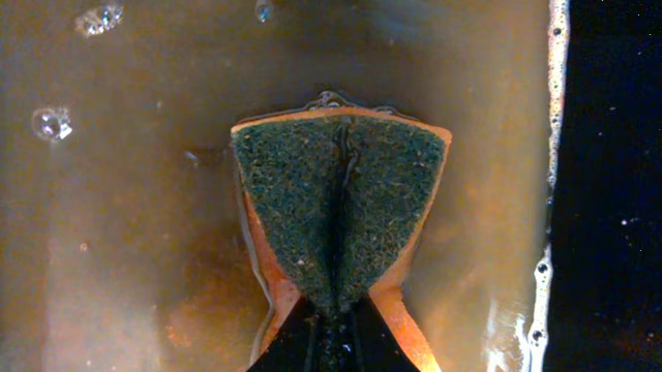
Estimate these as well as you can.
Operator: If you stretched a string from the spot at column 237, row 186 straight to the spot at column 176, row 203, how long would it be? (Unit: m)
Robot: 0.019 m
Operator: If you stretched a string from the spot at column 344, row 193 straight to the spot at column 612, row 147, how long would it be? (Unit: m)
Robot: 0.077 m
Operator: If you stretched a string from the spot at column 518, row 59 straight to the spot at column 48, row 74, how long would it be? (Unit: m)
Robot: 0.139 m
